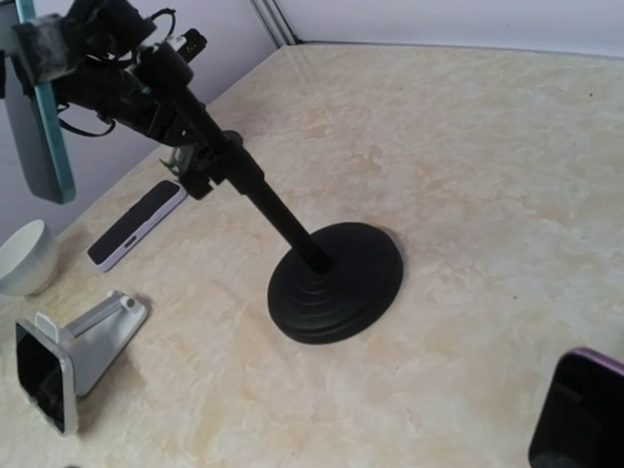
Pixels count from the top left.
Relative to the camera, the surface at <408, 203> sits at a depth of 42.2 cm.
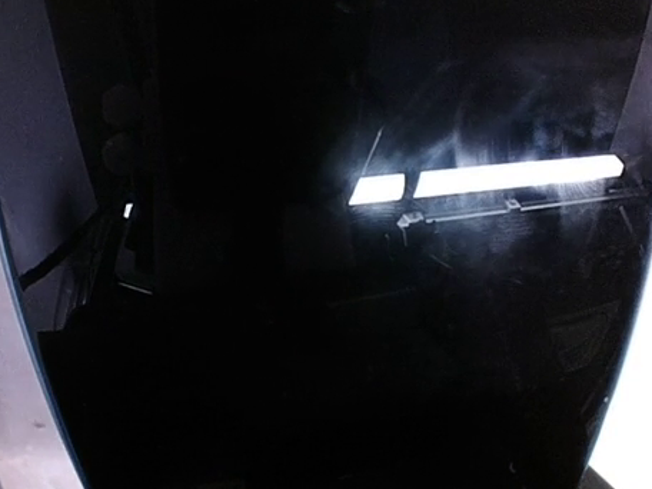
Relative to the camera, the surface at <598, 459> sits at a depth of 13.9 cm.
